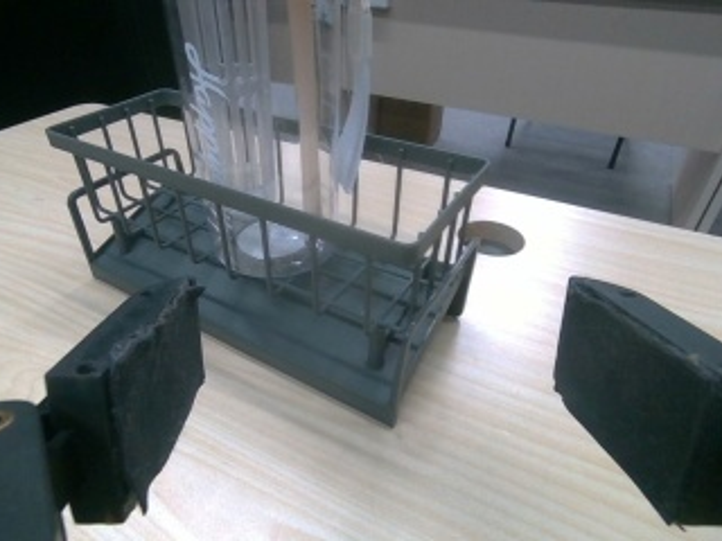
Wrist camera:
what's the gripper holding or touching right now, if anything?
the gripper isn't holding anything, its jaws are open and empty.
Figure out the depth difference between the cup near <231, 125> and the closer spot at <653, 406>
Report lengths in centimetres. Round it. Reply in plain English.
Approximately 14 centimeters.
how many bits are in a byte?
eight bits
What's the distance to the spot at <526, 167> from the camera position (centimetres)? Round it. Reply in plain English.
I'd say 197 centimeters.
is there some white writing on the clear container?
yes, there is
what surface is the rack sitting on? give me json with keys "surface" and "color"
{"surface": "wood-grain table", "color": "light tan"}
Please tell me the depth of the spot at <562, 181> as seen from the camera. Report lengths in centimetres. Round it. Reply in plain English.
The camera is 188 centimeters from the spot at <562, 181>.
